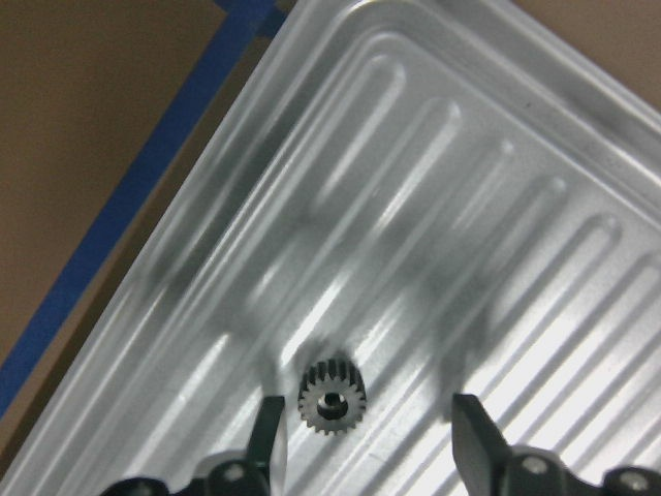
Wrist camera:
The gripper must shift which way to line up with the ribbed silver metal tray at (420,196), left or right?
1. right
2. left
1. right
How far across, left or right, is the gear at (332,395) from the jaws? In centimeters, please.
1.2 cm left
